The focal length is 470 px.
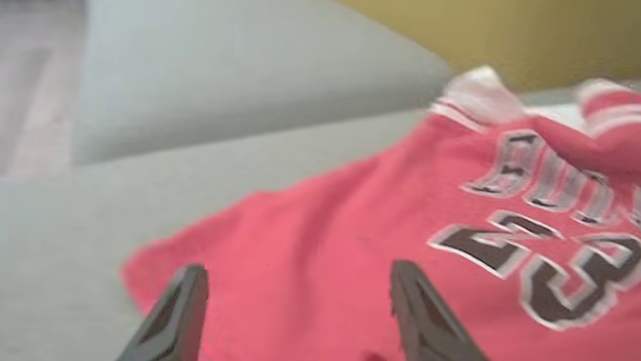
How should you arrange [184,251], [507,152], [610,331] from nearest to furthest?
[610,331] < [184,251] < [507,152]

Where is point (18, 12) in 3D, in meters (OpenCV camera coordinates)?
(-1.822, -1.014, 2.801)

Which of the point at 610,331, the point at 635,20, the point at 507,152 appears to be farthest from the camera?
the point at 635,20

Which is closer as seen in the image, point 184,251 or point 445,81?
point 184,251

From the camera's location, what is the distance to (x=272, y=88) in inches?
24.62

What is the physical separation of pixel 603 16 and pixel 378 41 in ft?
1.008

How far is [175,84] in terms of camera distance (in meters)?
0.615

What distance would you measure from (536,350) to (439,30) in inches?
27.83

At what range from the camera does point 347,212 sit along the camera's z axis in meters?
0.290

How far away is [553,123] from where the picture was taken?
1.068 ft

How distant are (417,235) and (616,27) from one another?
1.882 ft

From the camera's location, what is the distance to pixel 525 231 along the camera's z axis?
0.276 metres

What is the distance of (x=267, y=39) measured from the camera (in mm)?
735

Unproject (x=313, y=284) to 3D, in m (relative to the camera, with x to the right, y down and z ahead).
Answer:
(-0.004, 0.055, 0.240)

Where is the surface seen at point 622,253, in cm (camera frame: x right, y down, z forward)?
(15.7, 3.8, 24.4)

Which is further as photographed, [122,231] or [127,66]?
[127,66]

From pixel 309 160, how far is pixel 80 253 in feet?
0.600

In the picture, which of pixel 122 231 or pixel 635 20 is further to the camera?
pixel 635 20

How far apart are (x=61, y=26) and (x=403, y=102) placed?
8.121 ft

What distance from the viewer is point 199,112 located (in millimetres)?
586

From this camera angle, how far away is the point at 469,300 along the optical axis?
0.731 feet

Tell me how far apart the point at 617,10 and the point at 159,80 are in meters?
0.611

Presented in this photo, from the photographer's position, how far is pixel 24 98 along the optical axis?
1.591 m
